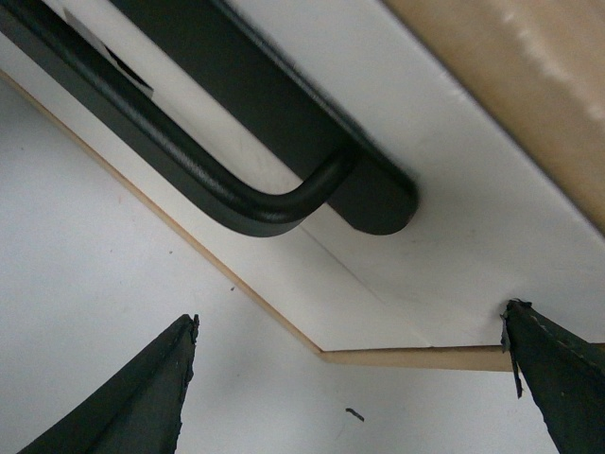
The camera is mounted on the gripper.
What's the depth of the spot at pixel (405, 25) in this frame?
6.3 centimetres.
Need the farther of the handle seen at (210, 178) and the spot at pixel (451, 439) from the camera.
The spot at pixel (451, 439).
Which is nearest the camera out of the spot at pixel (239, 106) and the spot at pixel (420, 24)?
The spot at pixel (420, 24).
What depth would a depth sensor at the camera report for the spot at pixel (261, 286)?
21.2 centimetres.
